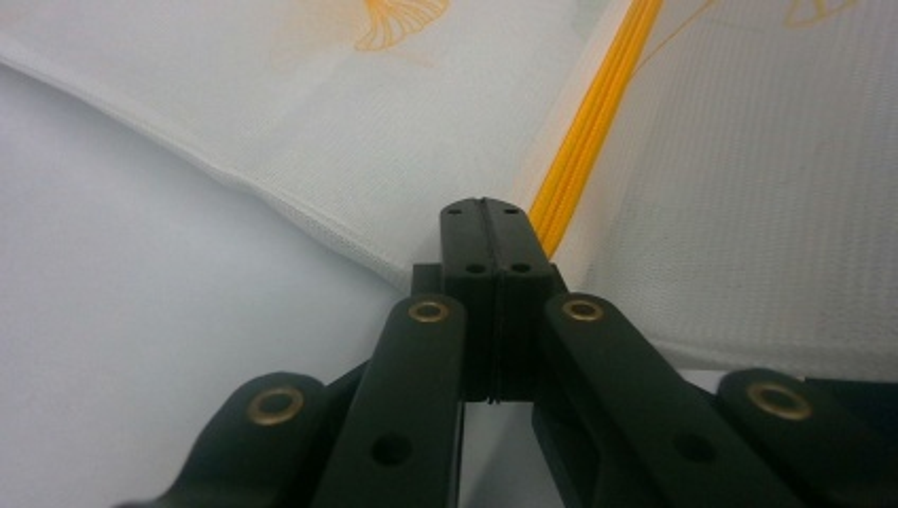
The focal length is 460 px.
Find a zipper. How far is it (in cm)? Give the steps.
Pixel: (594, 117)
Edge pixels: (576, 116), (609, 130)
Span in pixels = √((609 - 576)² + (130 - 116)²) = 36 px
True span ≈ 1.0 cm
Distance = focal length × true span / span in pixels = 460 × 1.0 / 36 = 12.8 cm
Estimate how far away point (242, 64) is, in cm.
14.4
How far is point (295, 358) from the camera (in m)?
0.105
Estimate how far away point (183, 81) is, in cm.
14.2
